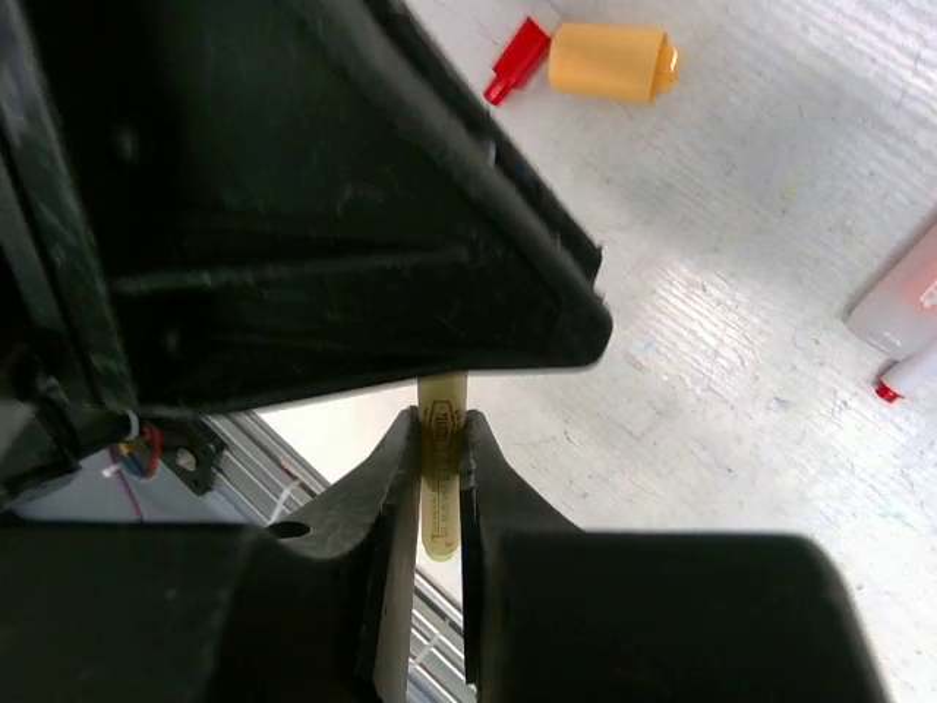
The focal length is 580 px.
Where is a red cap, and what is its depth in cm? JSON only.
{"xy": [529, 47], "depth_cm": 21.7}
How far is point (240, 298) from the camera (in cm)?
8.8
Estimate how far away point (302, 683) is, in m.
0.052
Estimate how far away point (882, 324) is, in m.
0.192
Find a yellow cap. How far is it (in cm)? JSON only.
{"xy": [596, 59], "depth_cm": 20.1}
